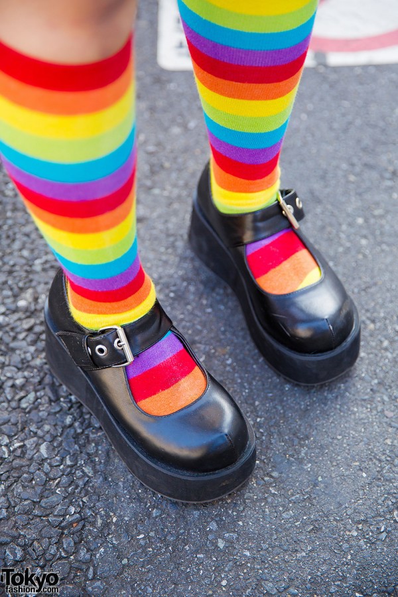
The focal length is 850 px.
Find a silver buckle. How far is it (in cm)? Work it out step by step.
Location: (121, 344)
Opposite edges: (113, 326), (129, 364)
Span in pixels = sqrt((129 - 113)^2 + (364 - 326)^2) = 41 px
Real span: about 3.6 cm
Depth = focal length * real span / span in pixels = 850 * 3.6 / 41 = 74.6 cm
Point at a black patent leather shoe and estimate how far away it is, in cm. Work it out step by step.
Location: (138, 435)
Opposite edges: (46, 308), (235, 487)
Span in pixels = sqrt((235 - 46)^2 + (487 - 308)^2) = 260 px
Real span: about 22.7 cm
Depth = focal length * real span / span in pixels = 850 * 22.7 / 260 = 74.2 cm
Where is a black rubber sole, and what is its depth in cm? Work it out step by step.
Location: (134, 452)
Opposite edges: (46, 356), (223, 495)
Span in pixels = sqrt((223 - 46)^2 + (495 - 356)^2) = 225 px
Real span: about 19.9 cm
Depth = focal length * real span / span in pixels = 850 * 19.9 / 225 = 75.2 cm
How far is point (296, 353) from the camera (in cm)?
81.3
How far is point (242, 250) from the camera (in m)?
0.85
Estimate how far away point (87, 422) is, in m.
0.81
